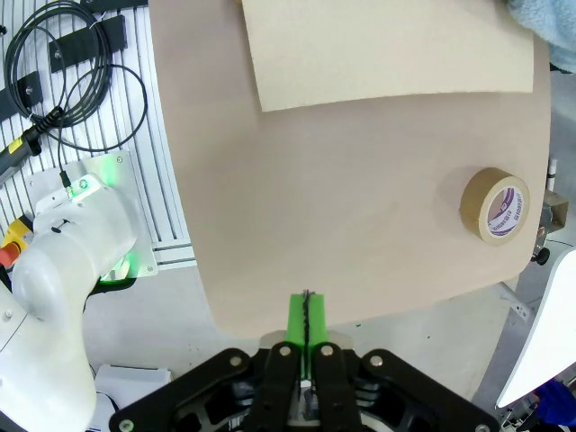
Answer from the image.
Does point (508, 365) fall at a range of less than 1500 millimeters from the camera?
No.
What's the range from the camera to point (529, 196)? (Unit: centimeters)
That's 39.2 centimeters.
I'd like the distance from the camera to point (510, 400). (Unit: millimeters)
Around 768 millimeters.
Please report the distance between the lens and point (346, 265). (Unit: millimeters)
Its depth is about 450 millimeters.
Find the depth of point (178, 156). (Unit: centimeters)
Looks like 36.5 centimeters.
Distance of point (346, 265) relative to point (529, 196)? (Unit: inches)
That's roughly 12.1 inches.
